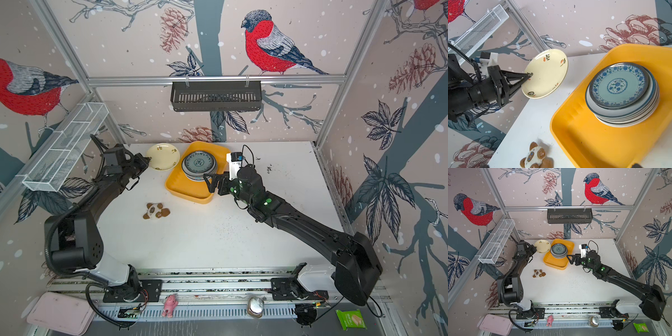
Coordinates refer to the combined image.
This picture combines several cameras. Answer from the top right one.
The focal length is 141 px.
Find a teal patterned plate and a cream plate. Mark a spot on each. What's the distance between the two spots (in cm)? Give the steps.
Teal patterned plate: pixel (619, 86), depth ≈ 38.5 cm
Cream plate: pixel (546, 76), depth ≈ 39.8 cm
Offset across the image ≈ 20.5 cm
Depth offset = 39.8 - 38.5 = 1.3 cm
Distance = sqrt(offset across the image^2 + depth offset^2) = sqrt(20.5^2 + 1.3^2) = 20.5 cm
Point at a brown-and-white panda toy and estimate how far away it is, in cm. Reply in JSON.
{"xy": [536, 161], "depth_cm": 41.6}
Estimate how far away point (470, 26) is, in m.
0.574
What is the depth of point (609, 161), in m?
0.335
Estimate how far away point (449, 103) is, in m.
0.301
